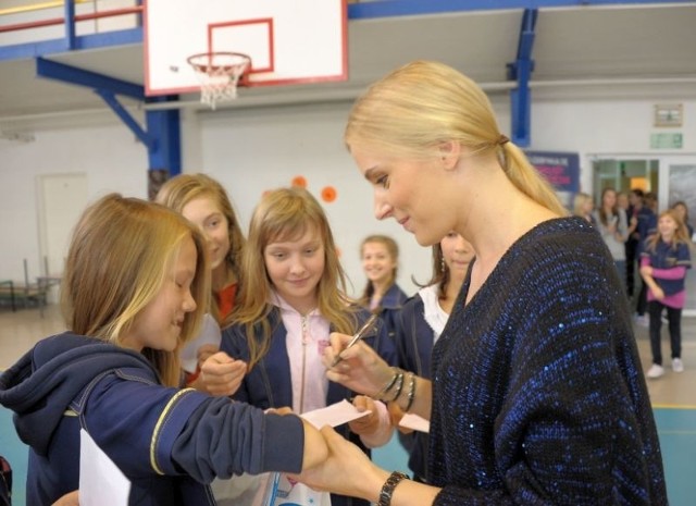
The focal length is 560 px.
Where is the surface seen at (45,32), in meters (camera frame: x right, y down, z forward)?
(-4.04, -2.94, 7.43)

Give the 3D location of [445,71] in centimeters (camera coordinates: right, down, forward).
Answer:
(15, -27, 84)

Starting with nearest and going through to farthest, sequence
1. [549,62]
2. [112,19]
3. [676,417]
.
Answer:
[676,417] → [549,62] → [112,19]

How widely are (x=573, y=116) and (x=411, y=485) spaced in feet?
19.9

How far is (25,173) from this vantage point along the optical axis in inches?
330

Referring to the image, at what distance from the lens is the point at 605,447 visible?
25.9 inches

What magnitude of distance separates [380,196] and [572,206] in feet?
18.2

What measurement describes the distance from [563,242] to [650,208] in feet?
19.5

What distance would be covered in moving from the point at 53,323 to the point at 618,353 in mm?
7285

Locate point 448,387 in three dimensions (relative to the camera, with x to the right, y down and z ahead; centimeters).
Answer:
(15, 20, 83)

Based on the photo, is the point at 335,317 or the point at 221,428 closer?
the point at 221,428

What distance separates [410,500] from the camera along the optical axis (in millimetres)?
816

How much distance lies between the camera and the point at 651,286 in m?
4.71

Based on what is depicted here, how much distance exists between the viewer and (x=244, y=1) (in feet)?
14.6

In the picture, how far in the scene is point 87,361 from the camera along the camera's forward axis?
829 millimetres

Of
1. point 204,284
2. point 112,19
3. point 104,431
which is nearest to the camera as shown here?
point 104,431

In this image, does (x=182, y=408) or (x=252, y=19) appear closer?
(x=182, y=408)

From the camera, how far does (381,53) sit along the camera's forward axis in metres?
5.50

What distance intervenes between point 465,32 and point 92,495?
5043 millimetres

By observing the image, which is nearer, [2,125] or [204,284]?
[204,284]

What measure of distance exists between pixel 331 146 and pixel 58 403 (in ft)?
20.2

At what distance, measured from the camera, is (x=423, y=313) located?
2.06 metres

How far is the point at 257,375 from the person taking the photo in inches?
59.4
